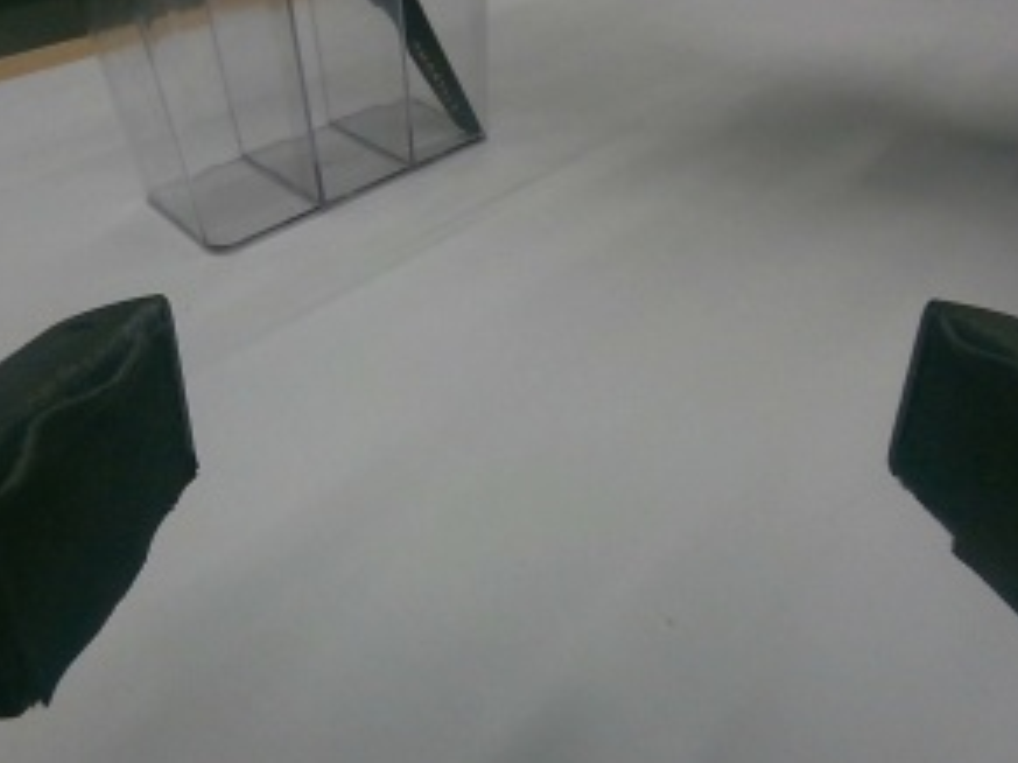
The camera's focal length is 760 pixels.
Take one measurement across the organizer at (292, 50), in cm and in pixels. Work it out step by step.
Real span: about 13.6 cm
Edges: (113, 94), (484, 94)
Span in the image = 484 - 113 = 371 px
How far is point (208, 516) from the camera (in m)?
0.178
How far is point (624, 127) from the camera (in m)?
0.329
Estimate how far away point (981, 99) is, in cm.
35.3
